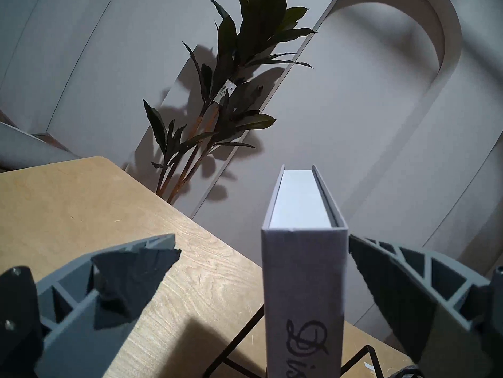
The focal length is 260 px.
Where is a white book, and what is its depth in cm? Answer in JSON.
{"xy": [305, 237], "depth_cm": 8.5}
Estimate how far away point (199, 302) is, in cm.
34.3
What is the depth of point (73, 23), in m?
1.396
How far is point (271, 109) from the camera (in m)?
1.628
